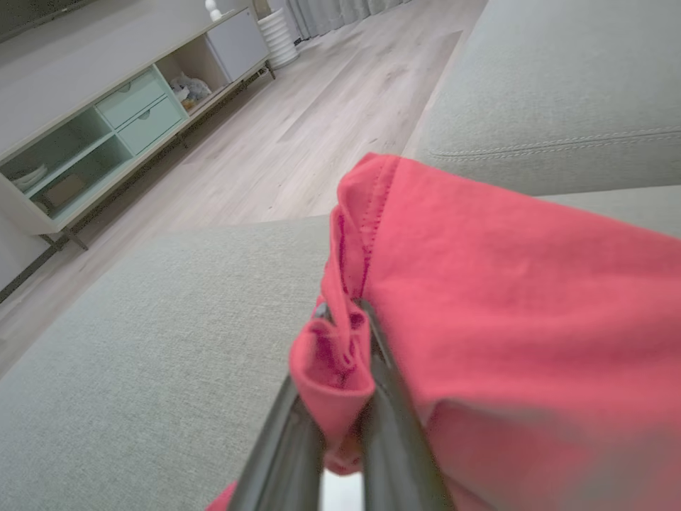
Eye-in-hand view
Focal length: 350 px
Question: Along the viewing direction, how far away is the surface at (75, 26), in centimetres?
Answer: About 192.8 centimetres from the camera.

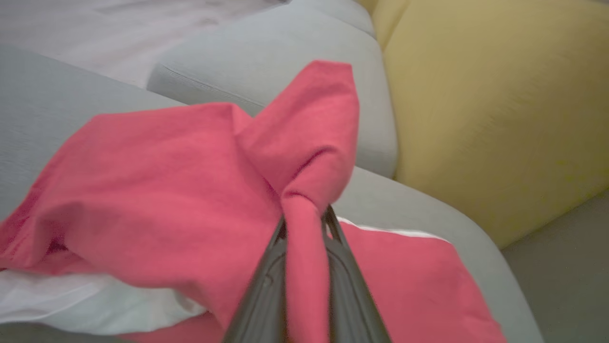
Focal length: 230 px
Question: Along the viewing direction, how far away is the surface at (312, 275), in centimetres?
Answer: About 6.6 centimetres from the camera.

